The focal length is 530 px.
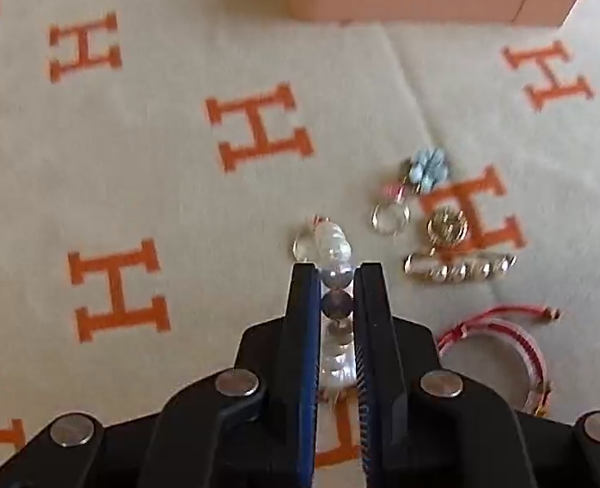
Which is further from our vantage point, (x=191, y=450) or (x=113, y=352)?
(x=113, y=352)

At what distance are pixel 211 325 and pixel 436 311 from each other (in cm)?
10.2

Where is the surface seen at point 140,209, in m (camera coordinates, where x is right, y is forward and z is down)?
(-0.079, 0.253, -0.015)

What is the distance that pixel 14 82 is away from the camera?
27.4cm

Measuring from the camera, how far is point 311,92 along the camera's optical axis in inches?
10.71

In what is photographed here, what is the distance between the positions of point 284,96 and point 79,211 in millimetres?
123

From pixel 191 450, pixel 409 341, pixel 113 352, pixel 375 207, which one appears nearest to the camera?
pixel 191 450

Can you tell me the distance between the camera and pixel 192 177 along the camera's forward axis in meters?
0.258

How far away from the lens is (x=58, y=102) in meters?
0.270

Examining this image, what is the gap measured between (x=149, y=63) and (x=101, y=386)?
17.5 centimetres

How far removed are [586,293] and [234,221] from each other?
7.07 inches

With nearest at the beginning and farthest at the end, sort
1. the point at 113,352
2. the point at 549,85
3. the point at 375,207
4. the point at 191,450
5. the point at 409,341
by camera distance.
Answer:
the point at 191,450 → the point at 409,341 → the point at 113,352 → the point at 375,207 → the point at 549,85

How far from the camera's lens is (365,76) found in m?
0.276

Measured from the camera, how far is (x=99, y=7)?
0.952 ft

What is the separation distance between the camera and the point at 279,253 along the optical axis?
247 millimetres

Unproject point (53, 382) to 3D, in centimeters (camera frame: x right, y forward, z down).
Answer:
(-11.6, 22.7, 7.0)

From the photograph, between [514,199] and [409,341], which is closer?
[409,341]

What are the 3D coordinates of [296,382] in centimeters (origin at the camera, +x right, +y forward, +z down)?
(-0.1, 7.8, 2.1)

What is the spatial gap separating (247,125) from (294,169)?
0.035 m

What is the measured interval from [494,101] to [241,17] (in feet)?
0.505

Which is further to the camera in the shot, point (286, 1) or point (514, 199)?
point (286, 1)

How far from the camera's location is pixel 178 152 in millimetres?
262

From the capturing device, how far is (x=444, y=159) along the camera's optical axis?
0.858 feet
